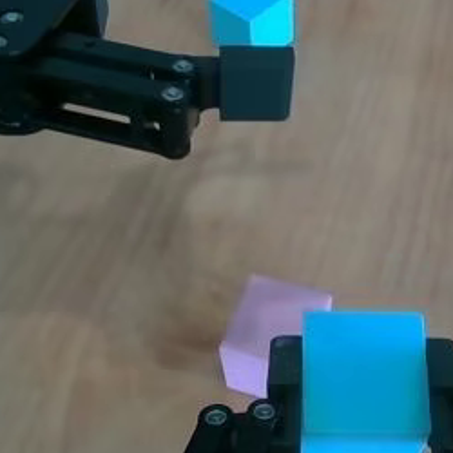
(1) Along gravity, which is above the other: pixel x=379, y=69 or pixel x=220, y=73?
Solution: pixel x=220, y=73
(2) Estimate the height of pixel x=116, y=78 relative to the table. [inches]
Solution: 5.2in
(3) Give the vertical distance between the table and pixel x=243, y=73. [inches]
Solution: 5.0in
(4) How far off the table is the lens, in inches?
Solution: 9.5in
